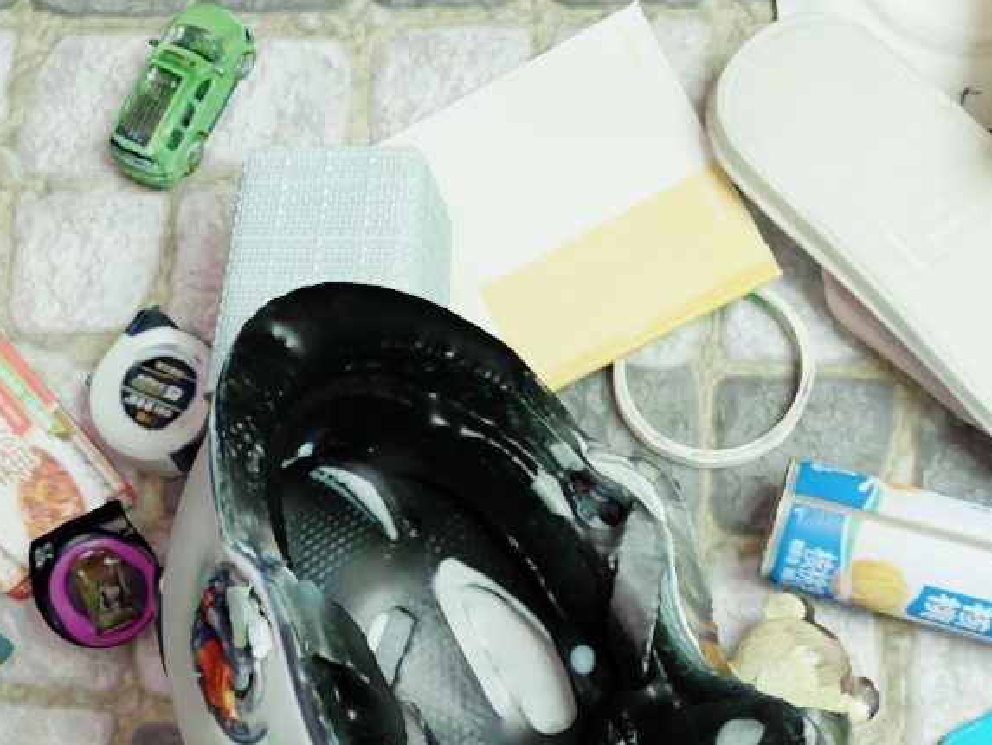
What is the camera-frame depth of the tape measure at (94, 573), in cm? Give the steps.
Opposite edges: (64, 523), (129, 641)
Actual size parallel to the image plane ≈ 5.9 cm
Apparent size = √((129 - 64)² + (641 - 523)²) = 135 px
Focal length ≈ 1590 px
Distance = focal length · actual size / apparent size = 1590 · 5.9 / 135 = 69.5 cm
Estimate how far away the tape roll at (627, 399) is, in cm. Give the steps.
Opposite edges: (633, 437), (813, 343)
Actual size parallel to the image plane ≈ 8.9 cm
Apparent size = √((813 - 633)² + (437 - 343)²) = 203 px
Distance = focal length · actual size / apparent size = 1590 · 8.9 / 203 = 69.7 cm
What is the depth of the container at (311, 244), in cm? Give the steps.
Opposite edges: (226, 259), (452, 259)
Actual size parallel to the image plane ≈ 9.6 cm
Apparent size = 452 - 226 = 226 px
Distance = focal length · actual size / apparent size = 1590 · 9.6 / 226 = 67.5 cm
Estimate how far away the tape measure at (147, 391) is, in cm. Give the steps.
Opposite edges: (157, 306), (156, 476)
Actual size parallel to the image plane ≈ 7.7 cm
Apparent size = √((157 - 156)² + (476 - 306)²) = 170 px
Distance = focal length · actual size / apparent size = 1590 · 7.7 / 170 = 72.0 cm
